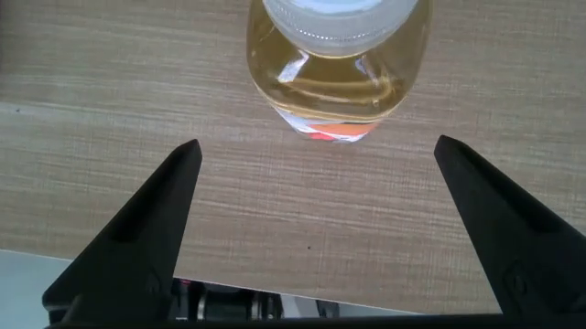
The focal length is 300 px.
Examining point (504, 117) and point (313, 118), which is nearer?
point (313, 118)

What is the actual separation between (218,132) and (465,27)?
0.685ft

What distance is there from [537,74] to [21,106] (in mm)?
427

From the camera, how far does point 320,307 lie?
235mm

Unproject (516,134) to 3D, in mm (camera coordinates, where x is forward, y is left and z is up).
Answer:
(224, -168, 21)

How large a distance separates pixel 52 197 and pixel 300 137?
22.3 cm

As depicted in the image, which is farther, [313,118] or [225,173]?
[225,173]

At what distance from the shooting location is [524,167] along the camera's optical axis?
0.737 ft

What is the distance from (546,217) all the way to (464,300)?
0.19m

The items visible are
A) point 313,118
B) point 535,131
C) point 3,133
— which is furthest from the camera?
point 3,133

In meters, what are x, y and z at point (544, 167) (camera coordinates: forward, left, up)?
(0.224, -0.189, -0.003)

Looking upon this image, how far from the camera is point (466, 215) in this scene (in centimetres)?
10.0

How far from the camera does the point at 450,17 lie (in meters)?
0.23

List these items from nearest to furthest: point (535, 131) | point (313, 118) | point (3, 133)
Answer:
point (313, 118), point (535, 131), point (3, 133)

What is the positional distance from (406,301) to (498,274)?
6.47 inches

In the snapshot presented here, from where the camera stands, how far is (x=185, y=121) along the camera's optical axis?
247mm

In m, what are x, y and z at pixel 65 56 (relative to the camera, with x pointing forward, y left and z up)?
(0.261, 0.201, 0.095)

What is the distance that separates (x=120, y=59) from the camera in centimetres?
25.5

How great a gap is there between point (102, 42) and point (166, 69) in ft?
0.22

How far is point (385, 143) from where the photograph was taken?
0.23m

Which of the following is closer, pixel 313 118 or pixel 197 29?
pixel 313 118

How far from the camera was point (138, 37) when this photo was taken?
25.4 centimetres

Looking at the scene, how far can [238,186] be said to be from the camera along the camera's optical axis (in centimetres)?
24.1
